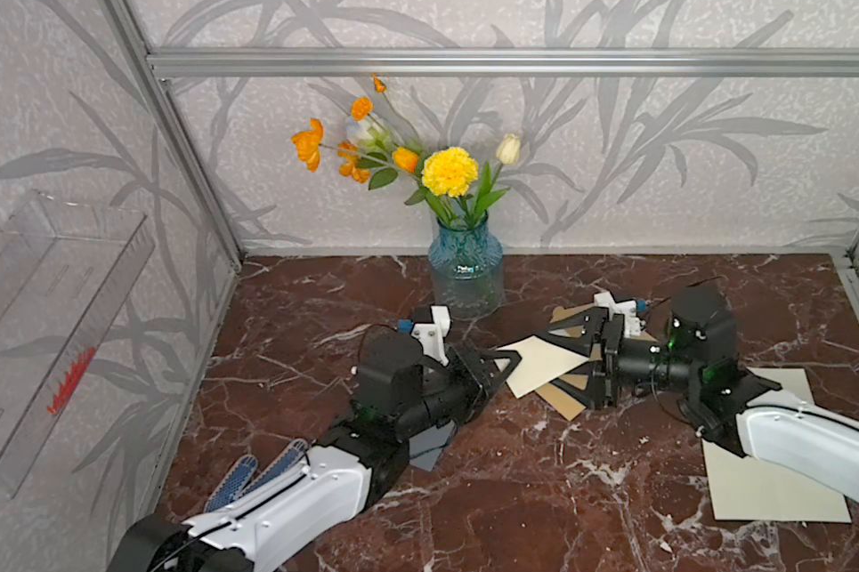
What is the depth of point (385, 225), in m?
1.236
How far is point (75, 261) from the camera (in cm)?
84.0
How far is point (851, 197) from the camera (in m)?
1.184
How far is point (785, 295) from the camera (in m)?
1.176
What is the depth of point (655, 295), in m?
1.169
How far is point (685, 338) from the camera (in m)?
0.683
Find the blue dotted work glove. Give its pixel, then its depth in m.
(244, 467), 0.950 m
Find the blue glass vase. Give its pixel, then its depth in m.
(466, 265), 1.054 m
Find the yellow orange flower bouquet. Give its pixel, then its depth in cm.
(449, 180), 89.2 cm
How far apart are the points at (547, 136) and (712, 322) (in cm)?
54.5
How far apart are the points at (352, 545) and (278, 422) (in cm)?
24.3
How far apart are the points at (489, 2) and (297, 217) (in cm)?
53.8
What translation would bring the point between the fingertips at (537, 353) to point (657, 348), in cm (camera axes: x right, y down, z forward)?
13.4, -1.0, -5.2
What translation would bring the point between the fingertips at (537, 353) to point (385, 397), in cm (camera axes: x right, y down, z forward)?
-15.4, 3.3, -14.3
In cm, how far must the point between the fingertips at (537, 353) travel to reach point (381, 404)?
21.3
